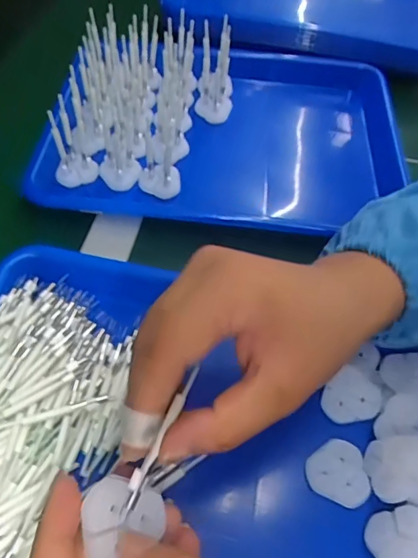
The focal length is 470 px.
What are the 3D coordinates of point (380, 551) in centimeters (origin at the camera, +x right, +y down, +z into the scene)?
(9.3, 14.9, 27.2)

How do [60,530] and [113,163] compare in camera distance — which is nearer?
[60,530]

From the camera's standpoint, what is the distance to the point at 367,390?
0.33 meters

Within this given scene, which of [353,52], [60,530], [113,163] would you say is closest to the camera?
[60,530]

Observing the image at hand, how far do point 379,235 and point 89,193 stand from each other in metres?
0.27

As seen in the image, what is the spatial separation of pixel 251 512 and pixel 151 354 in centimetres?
18.5

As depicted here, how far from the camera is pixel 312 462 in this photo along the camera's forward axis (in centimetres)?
30.2

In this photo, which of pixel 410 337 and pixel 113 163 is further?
pixel 113 163

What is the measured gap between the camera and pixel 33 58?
0.87m

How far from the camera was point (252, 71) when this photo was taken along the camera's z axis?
52.5 cm

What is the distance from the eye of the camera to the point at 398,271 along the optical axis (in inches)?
10.41

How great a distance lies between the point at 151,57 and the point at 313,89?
185mm

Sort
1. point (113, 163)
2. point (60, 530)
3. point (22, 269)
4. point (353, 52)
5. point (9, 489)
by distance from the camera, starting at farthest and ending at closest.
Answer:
point (353, 52), point (113, 163), point (22, 269), point (9, 489), point (60, 530)

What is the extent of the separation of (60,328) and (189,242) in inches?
5.55

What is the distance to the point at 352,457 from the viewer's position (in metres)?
0.31

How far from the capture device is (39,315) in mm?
320

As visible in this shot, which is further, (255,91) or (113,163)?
(255,91)

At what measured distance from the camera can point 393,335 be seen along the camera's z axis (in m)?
0.29

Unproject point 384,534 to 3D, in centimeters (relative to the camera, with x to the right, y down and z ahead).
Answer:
(9.7, 14.2, 27.8)

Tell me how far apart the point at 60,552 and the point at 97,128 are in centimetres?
35.8

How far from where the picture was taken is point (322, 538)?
312 millimetres

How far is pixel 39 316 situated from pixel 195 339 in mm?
164

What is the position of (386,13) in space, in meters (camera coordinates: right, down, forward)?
(0.256, -0.383, 0.685)
